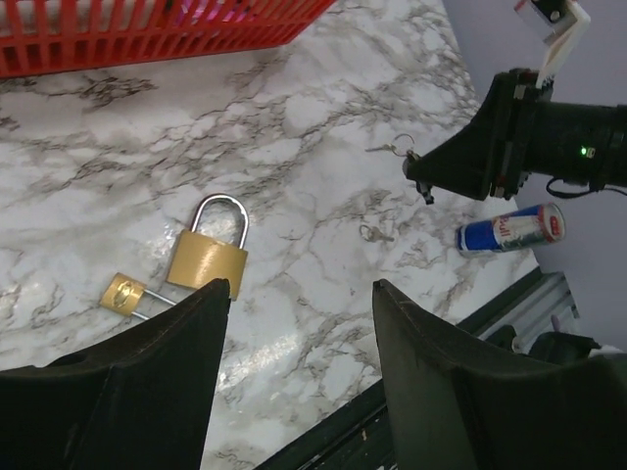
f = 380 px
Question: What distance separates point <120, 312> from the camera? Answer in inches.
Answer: 12.4 in

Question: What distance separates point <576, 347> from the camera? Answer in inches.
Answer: 17.1 in

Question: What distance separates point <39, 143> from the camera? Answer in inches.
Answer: 12.3 in

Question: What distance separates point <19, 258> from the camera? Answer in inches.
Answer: 11.4 in

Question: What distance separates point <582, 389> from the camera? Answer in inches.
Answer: 1.5 in

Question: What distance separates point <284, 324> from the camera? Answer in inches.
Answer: 15.7 in

